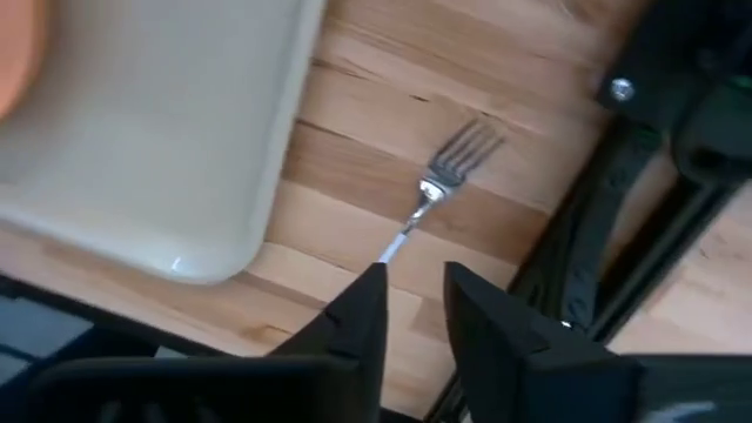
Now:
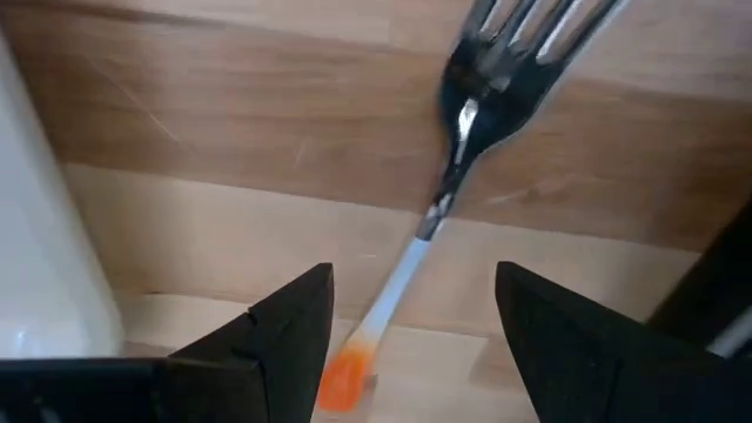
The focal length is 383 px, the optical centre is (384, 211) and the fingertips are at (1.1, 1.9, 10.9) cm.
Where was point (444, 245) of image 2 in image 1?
[412, 240]
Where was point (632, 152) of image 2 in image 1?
[490, 215]
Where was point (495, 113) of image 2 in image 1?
[440, 189]
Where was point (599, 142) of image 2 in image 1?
[478, 209]
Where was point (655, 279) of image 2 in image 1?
[500, 277]
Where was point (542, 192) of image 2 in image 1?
[454, 225]
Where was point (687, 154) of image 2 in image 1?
[511, 221]
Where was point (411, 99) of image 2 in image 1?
[409, 177]
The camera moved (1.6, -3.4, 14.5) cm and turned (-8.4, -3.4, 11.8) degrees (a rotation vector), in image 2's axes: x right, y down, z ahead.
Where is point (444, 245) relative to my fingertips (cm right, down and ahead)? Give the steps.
In image 1: (412, 240)
Lens distortion: small
With the camera's turn undone = (412, 240) rotated by (8.4, 3.4, -11.8) degrees = (434, 175)
Shift in y = 175 - 245 = -70 px
Pixels from centre = 175 - 211 = -36 px
Depth = (focal length · move down - pixels from centre · move ahead) / shift = (383 · (-3.4) - (-36) · 14.5) / (-70) = (-1302.2 - (-522)) / (-70) = -780.2 / (-70) = 11.1 cm
Right of the camera = (x - centre x) · depth / focal length = (444 - 384) · 11.1 / 383 = 1.7 cm
Down from the camera = (y - centre y) · depth / focal length = (245 - 211) · 11.1 / 383 = 1.0 cm
From the fingertips = (right, down, depth) - fingertips = (1.7, 1.0, 11.1) - (1.1, 1.9, 10.9) = (0.6, -0.9, 0.2) cm
If I closed now, would that point be between the fingertips? yes
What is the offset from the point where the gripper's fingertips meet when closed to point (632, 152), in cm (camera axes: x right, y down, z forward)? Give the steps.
In image 1: (490, 215)
Lens distortion: small
With the camera's turn undone = (490, 215) rotated by (8.4, 3.4, -11.8) degrees = (509, 133)
Shift in x = 509 - 632 = -123 px
Pixels from centre = 509 - 384 = 125 px
Depth = (focal length · move right - pixels from centre · move ahead) / shift = (383 · 1.6 - 125 · 14.5) / (-123) = (612.8 - 1812.5) / (-123) = -1199.7 / (-123) = 9.8 cm
Right of the camera = (x - centre x) · depth / focal length = (632 - 384) · 9.8 / 383 = 6.3 cm
Down from the camera = (y - centre y) · depth / focal length = (152 - 211) · 9.8 / 383 = -1.5 cm
From the fingertips = (right, down, depth) - fingertips = (6.3, -1.5, 9.8) - (1.1, 1.9, 10.9) = (5.2, -3.4, -1.1) cm
If I closed now, would that point be between the fingertips? no
